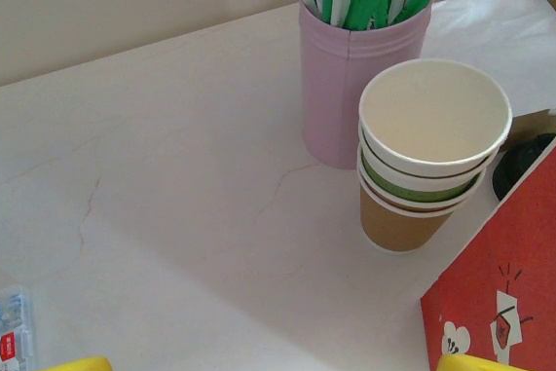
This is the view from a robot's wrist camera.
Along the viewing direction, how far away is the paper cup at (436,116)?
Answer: Around 277 mm.
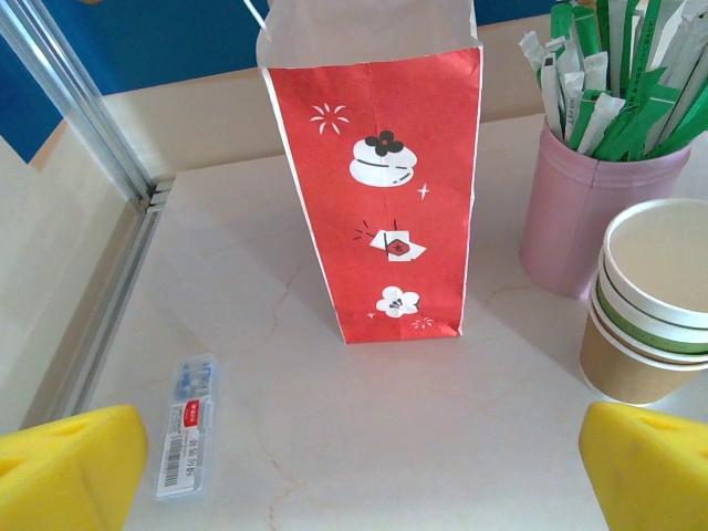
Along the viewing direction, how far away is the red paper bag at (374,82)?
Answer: Around 219 mm.
